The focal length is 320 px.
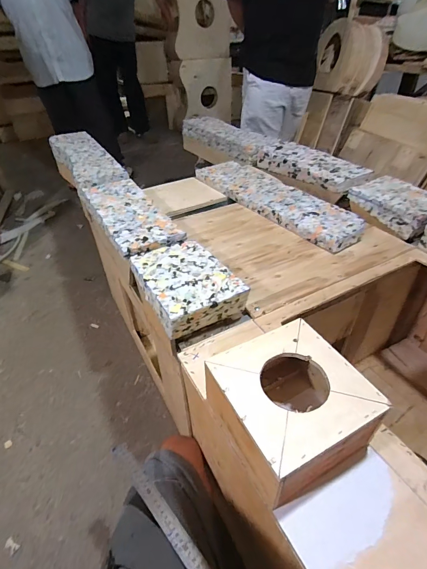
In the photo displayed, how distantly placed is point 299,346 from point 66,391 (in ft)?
2.756

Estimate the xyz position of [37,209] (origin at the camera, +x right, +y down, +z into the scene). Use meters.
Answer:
(-1.089, -0.462, 1.964)

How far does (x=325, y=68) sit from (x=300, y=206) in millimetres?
1366

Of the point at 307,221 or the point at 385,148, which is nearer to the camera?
the point at 307,221

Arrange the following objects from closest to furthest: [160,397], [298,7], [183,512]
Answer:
[183,512] < [160,397] < [298,7]

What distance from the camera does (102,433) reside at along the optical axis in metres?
0.894

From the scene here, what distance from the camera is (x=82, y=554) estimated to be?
2.287 ft

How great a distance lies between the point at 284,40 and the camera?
1379 mm

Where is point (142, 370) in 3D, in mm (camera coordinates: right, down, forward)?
(-240, 289, 1070)

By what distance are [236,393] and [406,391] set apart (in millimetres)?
816

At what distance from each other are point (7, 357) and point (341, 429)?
1146 mm

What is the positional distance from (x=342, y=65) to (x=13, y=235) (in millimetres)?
1892

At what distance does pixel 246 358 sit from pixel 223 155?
1173 mm

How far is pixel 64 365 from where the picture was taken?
3.573 feet

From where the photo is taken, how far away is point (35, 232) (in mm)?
1683

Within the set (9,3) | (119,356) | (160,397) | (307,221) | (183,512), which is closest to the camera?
(183,512)

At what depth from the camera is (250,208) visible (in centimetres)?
99.7

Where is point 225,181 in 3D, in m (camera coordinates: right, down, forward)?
(0.041, -0.351, 1.084)

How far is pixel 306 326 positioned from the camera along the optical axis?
48.8 centimetres

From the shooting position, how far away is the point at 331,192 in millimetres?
1007

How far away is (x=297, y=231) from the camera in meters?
0.871

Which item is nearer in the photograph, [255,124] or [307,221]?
[307,221]

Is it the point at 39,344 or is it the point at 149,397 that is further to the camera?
the point at 39,344
